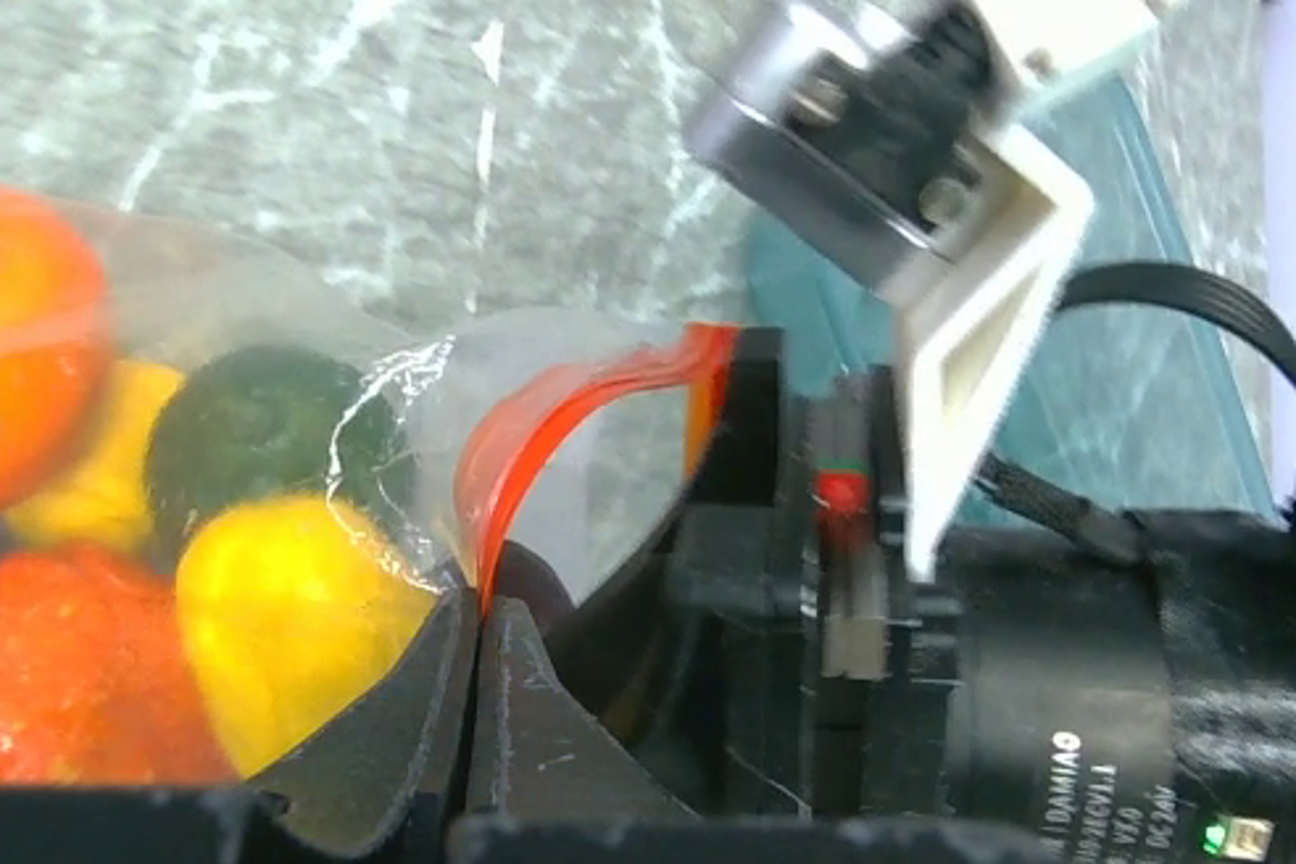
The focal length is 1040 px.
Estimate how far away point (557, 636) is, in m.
0.21
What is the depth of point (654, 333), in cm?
42.4
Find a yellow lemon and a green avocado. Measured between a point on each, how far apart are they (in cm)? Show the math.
Yellow lemon: pixel (93, 504), depth ~ 25.5 cm
Green avocado: pixel (267, 422), depth ~ 25.8 cm
Difference across the image ~ 4.7 cm
Depth difference = 25.8 - 25.5 = 0.3 cm
Total distance = sqrt(difference across the image**2 + depth difference**2) = sqrt(4.7**2 + 0.3**2) = 4.7 cm
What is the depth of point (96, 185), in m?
0.33
